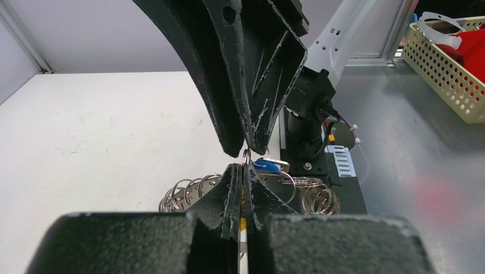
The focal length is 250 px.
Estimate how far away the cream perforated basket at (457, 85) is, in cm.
49.3
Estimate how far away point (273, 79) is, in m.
0.168
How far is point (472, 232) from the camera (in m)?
0.351
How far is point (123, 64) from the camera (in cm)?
72.8
